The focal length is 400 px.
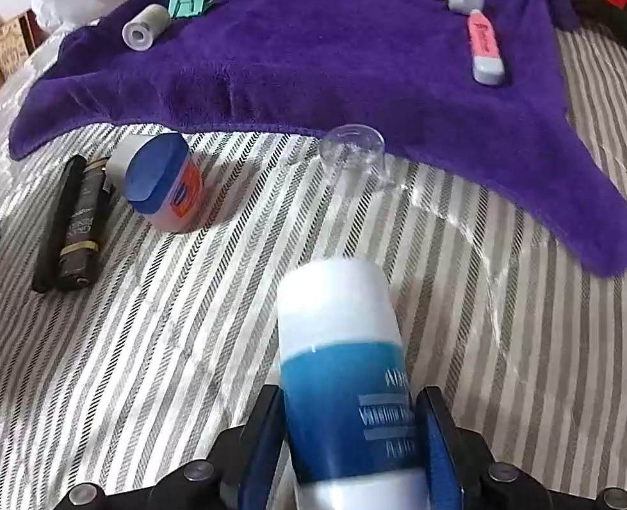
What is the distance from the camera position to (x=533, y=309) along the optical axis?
0.417 feet

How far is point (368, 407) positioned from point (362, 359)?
13 mm

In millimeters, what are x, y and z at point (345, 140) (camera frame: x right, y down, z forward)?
(13, -51, 169)

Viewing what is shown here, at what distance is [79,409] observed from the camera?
134mm

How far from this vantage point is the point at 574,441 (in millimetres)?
101

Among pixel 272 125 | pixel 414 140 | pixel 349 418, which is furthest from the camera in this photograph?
pixel 272 125

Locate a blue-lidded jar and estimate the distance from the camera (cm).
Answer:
[164,180], 14.5 cm

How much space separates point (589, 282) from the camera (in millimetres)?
128

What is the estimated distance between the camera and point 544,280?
5.17 inches

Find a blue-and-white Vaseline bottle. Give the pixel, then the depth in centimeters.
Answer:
(346, 386), 8.9 centimeters

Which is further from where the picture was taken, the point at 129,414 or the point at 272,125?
the point at 272,125

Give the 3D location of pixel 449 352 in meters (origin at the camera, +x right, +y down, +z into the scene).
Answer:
(0.046, 0.033, 0.125)

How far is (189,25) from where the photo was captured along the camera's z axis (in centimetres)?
27.3

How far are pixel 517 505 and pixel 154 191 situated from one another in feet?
0.492

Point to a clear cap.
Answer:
(353, 146)

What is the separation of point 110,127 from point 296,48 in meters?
0.128

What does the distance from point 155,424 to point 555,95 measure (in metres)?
0.202

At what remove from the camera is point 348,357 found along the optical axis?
0.308 feet

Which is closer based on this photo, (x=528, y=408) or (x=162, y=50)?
(x=528, y=408)

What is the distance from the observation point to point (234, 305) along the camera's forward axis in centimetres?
14.7
